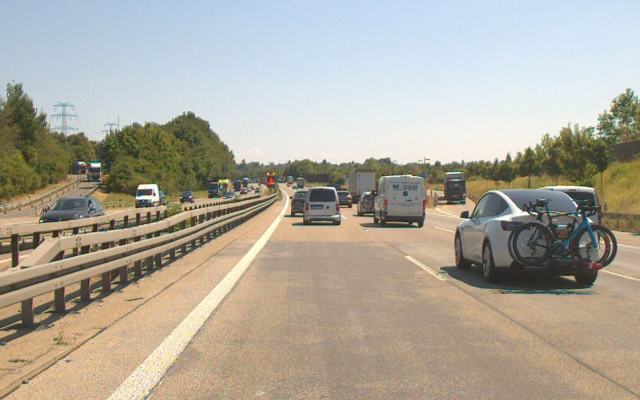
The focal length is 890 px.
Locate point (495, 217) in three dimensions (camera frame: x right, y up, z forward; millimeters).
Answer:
(3138, -291, 15859)

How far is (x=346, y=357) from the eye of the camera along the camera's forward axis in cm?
822

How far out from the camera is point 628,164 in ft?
213

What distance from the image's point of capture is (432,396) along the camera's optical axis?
263 inches

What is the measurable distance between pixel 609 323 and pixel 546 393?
4.16 metres

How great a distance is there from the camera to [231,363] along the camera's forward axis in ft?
25.8

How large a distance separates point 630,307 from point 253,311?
5.06m

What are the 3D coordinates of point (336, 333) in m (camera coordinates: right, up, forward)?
(0.19, -1.39, 9.81)

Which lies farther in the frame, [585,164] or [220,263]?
[585,164]

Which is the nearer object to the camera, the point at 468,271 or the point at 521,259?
the point at 521,259

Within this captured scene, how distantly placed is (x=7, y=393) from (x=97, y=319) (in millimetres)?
4139

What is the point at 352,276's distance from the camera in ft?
52.7

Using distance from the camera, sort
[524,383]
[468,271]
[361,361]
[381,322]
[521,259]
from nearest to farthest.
[524,383], [361,361], [381,322], [521,259], [468,271]

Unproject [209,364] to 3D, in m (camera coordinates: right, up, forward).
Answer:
(-0.98, -1.38, 7.84)

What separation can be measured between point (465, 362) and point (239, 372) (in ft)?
6.66

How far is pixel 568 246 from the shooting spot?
533 inches

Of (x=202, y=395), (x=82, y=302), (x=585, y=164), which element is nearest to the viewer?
(x=202, y=395)

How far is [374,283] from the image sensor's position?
15.0 metres

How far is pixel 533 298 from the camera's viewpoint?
13.0 meters

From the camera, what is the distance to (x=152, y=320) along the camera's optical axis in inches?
418

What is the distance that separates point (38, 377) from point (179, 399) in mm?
1433

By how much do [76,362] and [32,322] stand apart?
2.26 meters

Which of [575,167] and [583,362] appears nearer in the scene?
[583,362]
